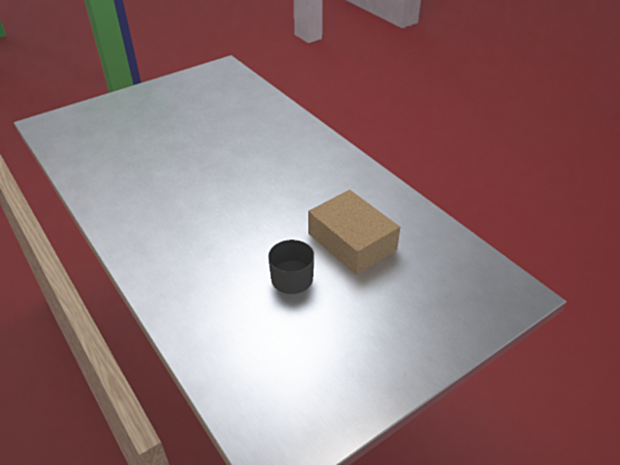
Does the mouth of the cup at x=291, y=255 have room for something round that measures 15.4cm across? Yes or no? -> no
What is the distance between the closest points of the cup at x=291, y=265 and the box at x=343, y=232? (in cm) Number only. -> 5.5
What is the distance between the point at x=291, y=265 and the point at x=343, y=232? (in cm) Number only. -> 11.7
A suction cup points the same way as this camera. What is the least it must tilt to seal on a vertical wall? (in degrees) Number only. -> 43
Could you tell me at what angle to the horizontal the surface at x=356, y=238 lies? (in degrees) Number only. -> 0
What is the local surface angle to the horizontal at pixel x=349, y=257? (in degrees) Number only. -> 90
